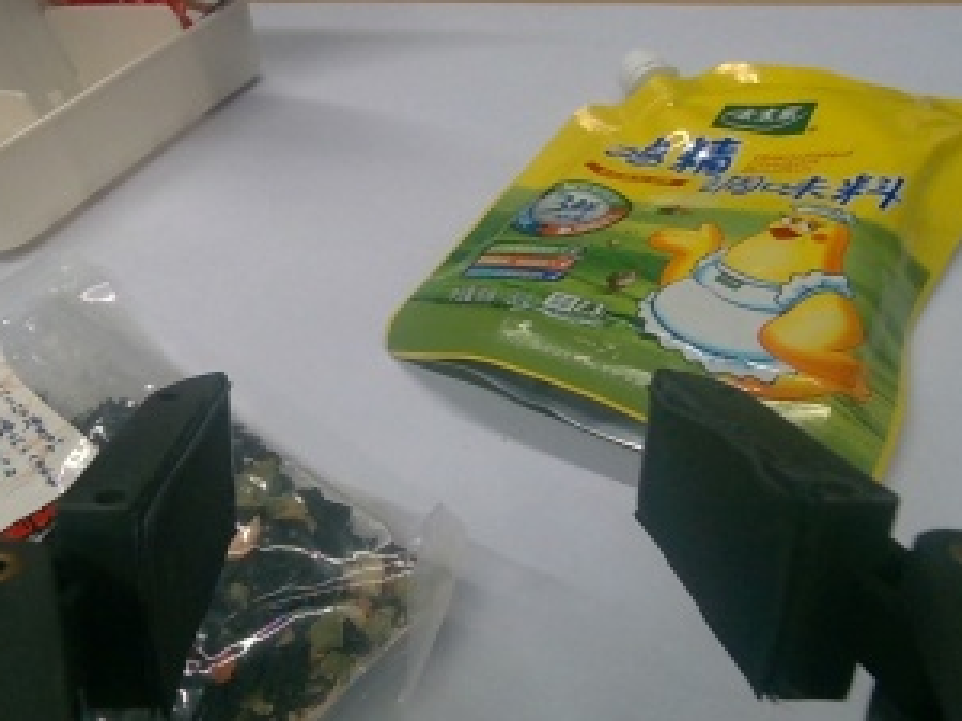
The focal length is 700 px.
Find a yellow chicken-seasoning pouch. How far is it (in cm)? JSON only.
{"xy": [729, 225], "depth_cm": 21.6}
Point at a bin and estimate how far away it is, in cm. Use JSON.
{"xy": [8, 113], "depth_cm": 36.4}
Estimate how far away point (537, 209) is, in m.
0.249
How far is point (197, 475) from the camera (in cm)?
8.2
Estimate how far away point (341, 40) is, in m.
0.466
